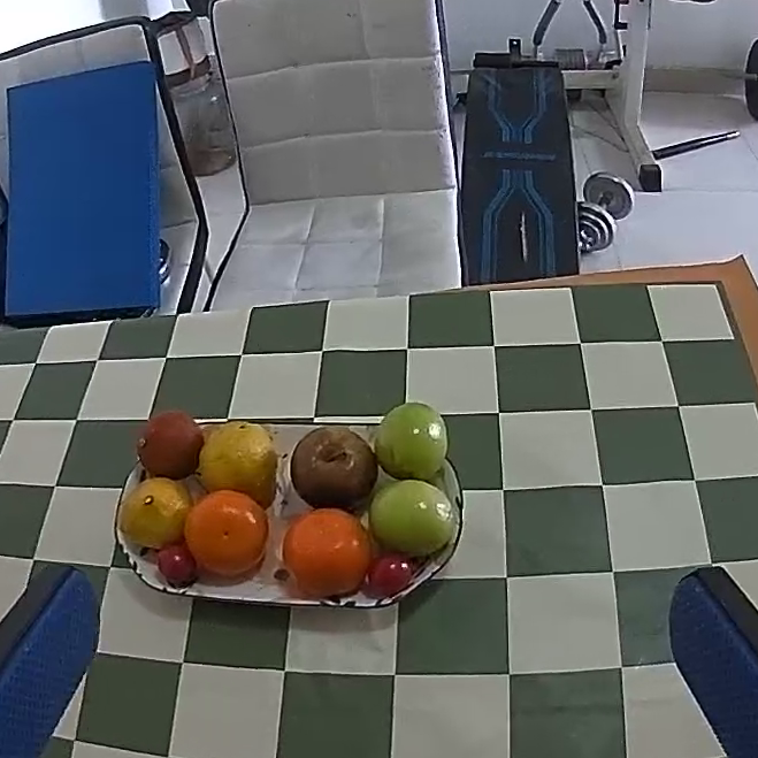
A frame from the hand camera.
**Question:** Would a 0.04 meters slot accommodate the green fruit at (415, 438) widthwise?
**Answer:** No.

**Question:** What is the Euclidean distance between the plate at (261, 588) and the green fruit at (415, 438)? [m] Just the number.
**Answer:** 0.158

